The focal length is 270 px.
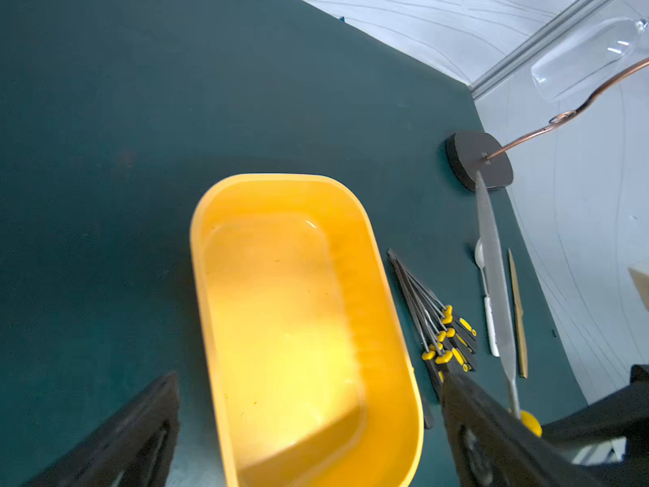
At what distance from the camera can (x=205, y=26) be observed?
30.1 cm

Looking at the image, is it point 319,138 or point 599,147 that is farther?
point 599,147

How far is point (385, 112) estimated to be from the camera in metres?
0.452

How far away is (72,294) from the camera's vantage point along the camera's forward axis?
182 millimetres

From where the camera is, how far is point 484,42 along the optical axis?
58.9cm

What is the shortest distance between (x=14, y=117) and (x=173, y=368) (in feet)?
0.682

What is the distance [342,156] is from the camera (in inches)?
14.46

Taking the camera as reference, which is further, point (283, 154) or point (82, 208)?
point (283, 154)

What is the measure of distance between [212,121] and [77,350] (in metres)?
0.215

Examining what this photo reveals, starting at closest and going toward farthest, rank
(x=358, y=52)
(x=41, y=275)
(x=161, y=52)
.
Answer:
(x=41, y=275), (x=161, y=52), (x=358, y=52)

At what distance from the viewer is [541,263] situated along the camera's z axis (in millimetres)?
599

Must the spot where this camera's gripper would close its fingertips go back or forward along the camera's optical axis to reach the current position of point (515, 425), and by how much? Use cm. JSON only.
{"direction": "back", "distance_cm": 2.5}

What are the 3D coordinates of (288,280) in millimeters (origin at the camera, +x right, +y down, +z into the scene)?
(-36, 34, 269)

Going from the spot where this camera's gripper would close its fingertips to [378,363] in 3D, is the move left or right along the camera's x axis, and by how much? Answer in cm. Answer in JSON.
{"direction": "right", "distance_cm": 5.3}

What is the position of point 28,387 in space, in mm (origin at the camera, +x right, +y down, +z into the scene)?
(-179, 82, 160)

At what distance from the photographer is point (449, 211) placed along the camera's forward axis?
469mm

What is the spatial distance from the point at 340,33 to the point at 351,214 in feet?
1.145

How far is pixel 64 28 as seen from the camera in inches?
8.75

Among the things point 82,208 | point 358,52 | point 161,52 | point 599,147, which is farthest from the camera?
point 599,147

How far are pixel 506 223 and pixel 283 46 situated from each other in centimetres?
51.9

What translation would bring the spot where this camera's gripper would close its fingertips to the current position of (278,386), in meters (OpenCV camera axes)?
(-0.037, 0.067, 0.140)

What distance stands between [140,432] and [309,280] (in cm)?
21.1

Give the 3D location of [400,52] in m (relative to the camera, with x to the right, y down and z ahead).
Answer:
(0.152, -0.358, 0.542)

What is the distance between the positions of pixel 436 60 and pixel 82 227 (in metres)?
0.690

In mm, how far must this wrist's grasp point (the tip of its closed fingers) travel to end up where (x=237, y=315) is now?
156

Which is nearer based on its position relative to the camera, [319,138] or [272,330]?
[272,330]

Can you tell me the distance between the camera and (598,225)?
53.2 centimetres
